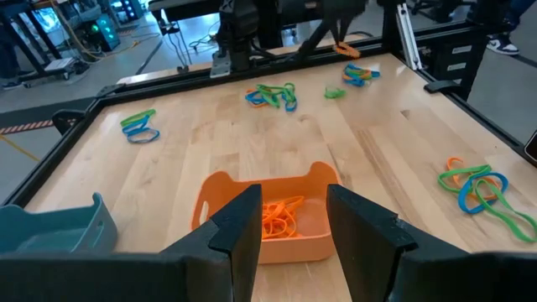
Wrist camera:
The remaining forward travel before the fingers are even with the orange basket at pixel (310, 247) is 11.1 centimetres.
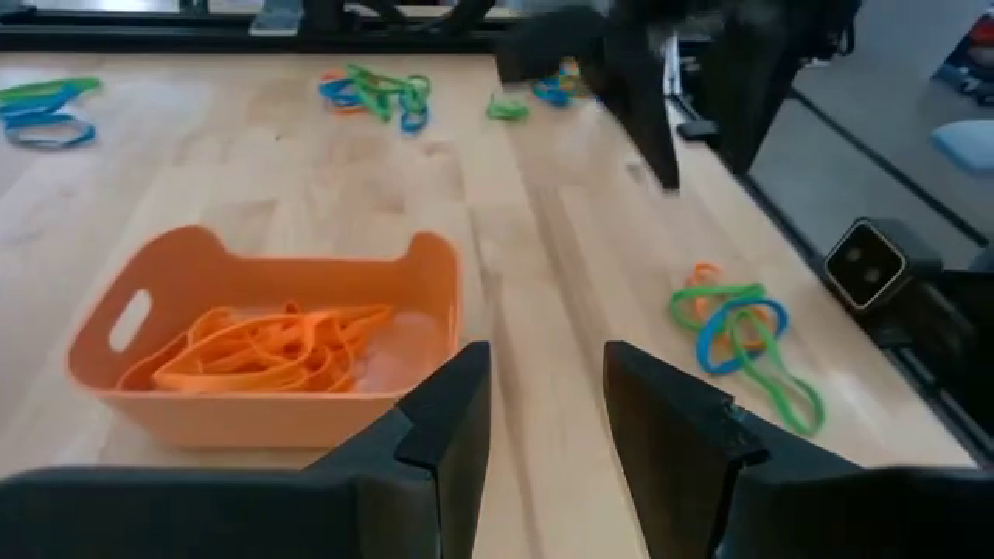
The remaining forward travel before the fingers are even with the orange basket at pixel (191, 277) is 14.6 centimetres.
